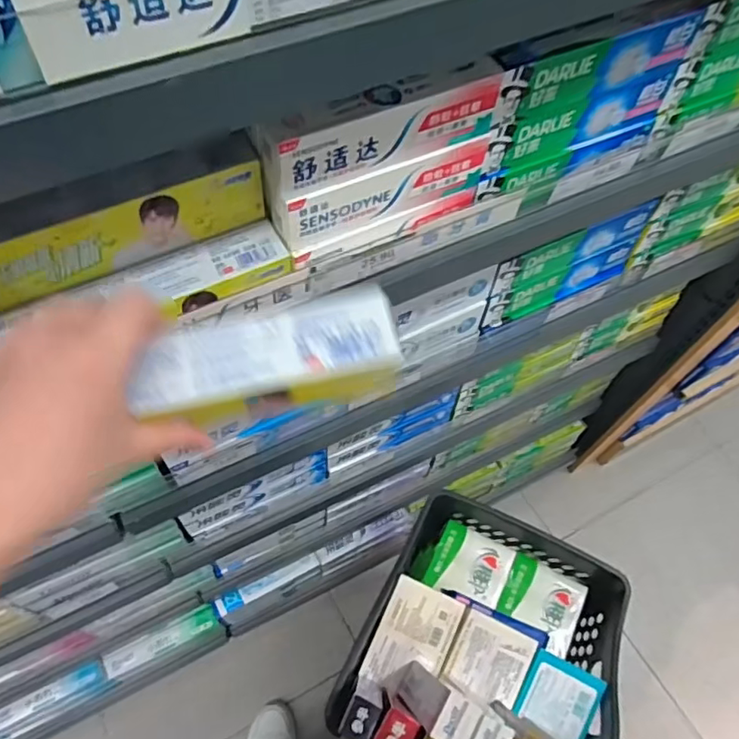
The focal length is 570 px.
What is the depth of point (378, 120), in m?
0.40
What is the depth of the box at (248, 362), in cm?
34.1
